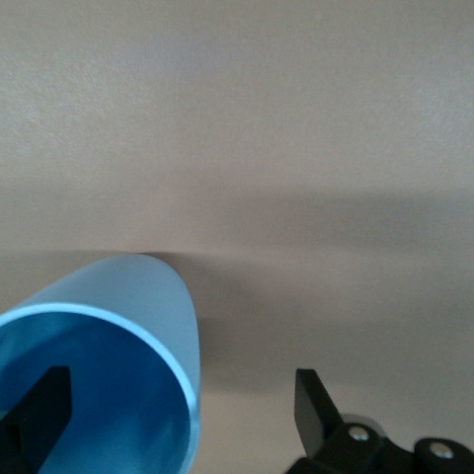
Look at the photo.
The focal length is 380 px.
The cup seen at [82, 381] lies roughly 2.0 in from the fingertips.
